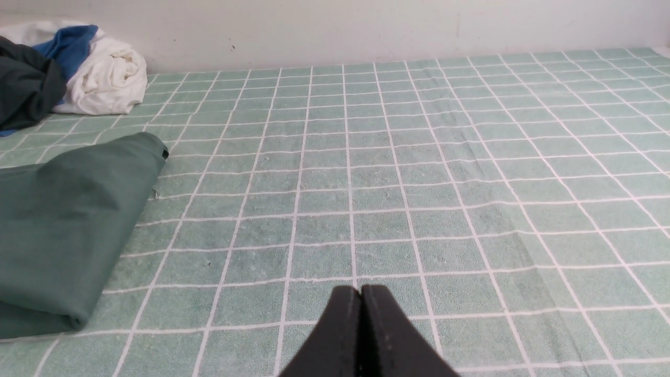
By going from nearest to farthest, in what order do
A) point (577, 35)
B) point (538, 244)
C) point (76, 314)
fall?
point (76, 314), point (538, 244), point (577, 35)

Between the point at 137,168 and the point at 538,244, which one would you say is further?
the point at 137,168

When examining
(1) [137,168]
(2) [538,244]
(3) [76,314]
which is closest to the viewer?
(3) [76,314]

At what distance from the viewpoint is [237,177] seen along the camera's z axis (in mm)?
463

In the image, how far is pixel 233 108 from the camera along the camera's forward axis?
0.613m

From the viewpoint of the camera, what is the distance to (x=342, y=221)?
1.301 feet

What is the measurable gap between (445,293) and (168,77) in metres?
0.583

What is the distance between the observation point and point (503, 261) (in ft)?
1.135

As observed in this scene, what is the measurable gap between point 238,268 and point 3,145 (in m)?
0.388

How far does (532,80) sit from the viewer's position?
0.644 metres

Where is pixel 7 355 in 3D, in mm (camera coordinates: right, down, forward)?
(-210, 98, 295)

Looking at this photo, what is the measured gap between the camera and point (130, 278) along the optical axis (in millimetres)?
348

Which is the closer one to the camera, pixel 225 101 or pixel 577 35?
pixel 225 101

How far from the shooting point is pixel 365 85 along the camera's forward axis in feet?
2.173

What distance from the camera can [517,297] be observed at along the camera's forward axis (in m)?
0.316

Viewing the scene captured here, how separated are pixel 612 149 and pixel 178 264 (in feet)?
1.381

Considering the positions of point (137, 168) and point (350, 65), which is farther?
point (350, 65)

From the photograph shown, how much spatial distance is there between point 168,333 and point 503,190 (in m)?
0.295

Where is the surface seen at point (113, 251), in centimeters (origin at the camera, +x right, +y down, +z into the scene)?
(-17.3, 4.1, 35.7)

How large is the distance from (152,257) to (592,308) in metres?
0.315

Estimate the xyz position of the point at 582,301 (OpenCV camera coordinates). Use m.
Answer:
(0.155, 0.068, 0.311)

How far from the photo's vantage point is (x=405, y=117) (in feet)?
1.852

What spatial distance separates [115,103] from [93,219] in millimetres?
309
